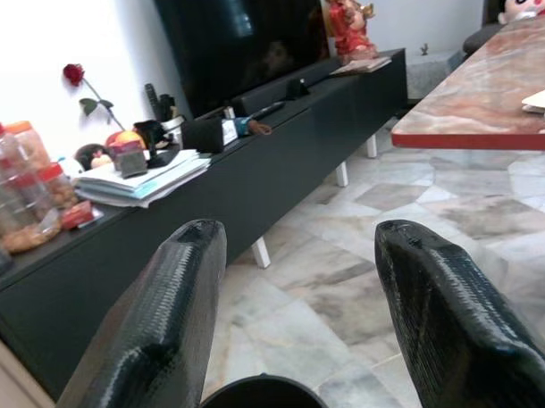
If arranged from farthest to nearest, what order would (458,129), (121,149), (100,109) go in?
(100,109) → (121,149) → (458,129)

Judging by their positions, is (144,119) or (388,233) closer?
(388,233)

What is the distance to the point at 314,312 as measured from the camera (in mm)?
1178

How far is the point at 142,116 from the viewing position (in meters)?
1.287

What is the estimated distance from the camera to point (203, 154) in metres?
1.069

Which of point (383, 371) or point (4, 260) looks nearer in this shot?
point (4, 260)

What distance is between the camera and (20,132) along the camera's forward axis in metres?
0.860

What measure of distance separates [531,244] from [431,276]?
1.420 metres

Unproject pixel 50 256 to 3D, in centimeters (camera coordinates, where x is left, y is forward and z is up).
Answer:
(45.9, 74.6, -10.9)

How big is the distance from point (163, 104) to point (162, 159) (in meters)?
0.467

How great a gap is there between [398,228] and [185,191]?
35.76 inches

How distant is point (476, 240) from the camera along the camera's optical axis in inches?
50.44

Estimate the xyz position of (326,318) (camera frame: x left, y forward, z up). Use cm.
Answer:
(-17.1, 114.4, -36.2)

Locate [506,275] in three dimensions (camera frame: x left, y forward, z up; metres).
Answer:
(-0.726, 1.115, -0.222)

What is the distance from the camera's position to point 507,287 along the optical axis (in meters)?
1.070

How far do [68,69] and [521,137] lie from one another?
46.34 inches

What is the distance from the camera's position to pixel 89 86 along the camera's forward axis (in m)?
1.148

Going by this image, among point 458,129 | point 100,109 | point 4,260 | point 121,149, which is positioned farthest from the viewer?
point 100,109

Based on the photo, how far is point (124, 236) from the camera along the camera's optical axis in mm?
850

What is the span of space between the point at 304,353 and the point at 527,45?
91.0cm

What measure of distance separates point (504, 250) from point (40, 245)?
1.357 m

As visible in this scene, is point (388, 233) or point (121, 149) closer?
point (388, 233)

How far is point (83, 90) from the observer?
1136mm
